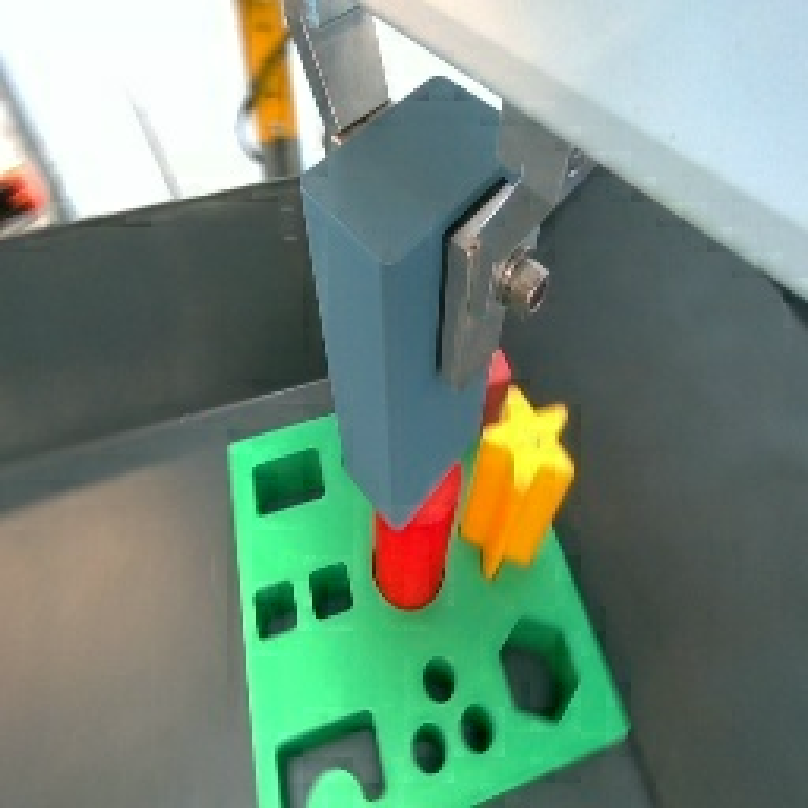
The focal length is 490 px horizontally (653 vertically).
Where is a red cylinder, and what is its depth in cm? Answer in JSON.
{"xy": [411, 560], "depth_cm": 29.1}
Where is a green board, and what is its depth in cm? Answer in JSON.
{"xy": [452, 708], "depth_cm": 31.4}
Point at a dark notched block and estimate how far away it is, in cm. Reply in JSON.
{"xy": [380, 209], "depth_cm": 11.5}
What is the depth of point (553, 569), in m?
0.356
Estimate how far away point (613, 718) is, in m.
0.314
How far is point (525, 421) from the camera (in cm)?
29.2
